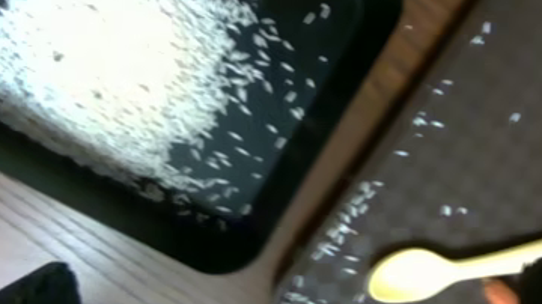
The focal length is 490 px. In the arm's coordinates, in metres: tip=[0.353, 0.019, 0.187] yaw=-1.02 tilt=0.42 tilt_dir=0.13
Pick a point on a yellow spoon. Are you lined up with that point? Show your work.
Yellow spoon: pixel (414, 273)
Spot straight below the gripper: (232, 147)
Offset right in the image: about 0.114 m
Offset up in the image: about -0.080 m
Image right, in the arm's axes = (cos(yaw), sin(yaw)) = (cos(-1.02), sin(-1.02)) = (0.523, -0.852)
Image up, in the arm's axes = (-sin(yaw), cos(yaw)) = (0.852, 0.523)
Move = offset right * image right + offset up * image up = 0.114 * (0.523, -0.852) + (-0.080) * (0.852, 0.523) = (-0.009, -0.139) m
Target = tip + move = (0.353, 0.019) + (-0.009, -0.139) = (0.344, -0.120) m
Distance to move = sqrt((-0.009)^2 + (-0.139)^2) = 0.139 m
Lined up (within 0.02 m)? 0.139 >= 0.02, so no
